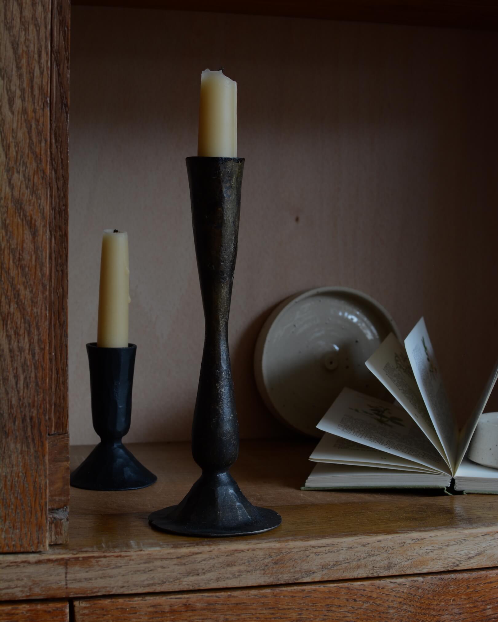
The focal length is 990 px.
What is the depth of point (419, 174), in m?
0.821
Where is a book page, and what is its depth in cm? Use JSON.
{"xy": [432, 389], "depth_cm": 69.2}
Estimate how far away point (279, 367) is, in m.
0.782
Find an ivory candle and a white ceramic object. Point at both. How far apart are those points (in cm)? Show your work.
Ivory candle: at (113, 291), depth ≈ 65.8 cm
White ceramic object: at (318, 353), depth ≈ 79.3 cm
Difference in the image plane ≈ 15.3 cm
Depth difference = 79.3 − 65.8 = 13.5 cm
Total distance = √(difference in the image plane² + depth difference²) = √(15.3² + 13.5²) = 20.4 cm
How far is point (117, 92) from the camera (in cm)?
76.3
